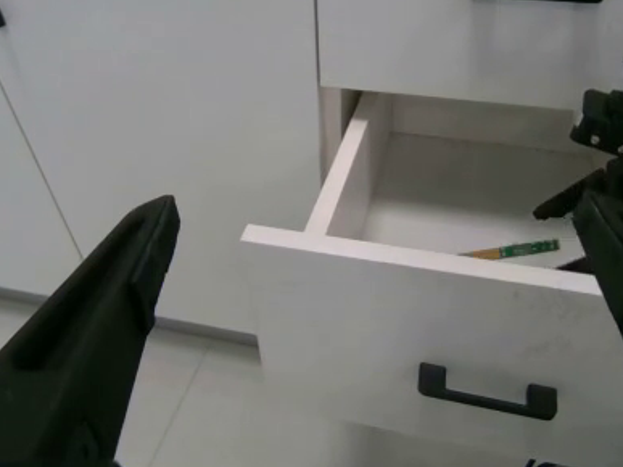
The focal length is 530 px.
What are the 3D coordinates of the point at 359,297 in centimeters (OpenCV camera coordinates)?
(3.4, 4.5, 37.2)

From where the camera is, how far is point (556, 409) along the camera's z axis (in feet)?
1.227

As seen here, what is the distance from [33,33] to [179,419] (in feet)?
1.835

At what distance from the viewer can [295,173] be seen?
0.601 m

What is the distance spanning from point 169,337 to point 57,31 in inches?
20.82

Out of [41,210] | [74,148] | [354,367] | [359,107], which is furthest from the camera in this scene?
[41,210]

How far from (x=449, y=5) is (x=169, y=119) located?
1.052 feet

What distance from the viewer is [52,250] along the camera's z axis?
0.810m

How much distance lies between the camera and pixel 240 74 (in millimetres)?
542

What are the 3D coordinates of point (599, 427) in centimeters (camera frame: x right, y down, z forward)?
(22.4, 15.1, 39.6)

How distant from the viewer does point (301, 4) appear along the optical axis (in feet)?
1.578

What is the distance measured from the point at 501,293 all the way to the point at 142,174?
47.7cm

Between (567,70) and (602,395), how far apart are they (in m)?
0.276

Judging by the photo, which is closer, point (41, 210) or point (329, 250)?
point (329, 250)

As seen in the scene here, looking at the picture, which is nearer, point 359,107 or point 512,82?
point 512,82

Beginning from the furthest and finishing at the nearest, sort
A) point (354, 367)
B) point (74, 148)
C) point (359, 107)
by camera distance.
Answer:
point (74, 148), point (359, 107), point (354, 367)

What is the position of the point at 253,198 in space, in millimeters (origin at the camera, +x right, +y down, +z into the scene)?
(-69, -40, 640)

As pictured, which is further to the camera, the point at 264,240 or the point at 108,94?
the point at 108,94

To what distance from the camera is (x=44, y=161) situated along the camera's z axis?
0.693 metres

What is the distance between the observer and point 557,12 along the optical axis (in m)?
0.431

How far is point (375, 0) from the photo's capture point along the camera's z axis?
46.2cm

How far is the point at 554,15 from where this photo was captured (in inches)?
17.01

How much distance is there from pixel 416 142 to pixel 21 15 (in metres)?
0.484
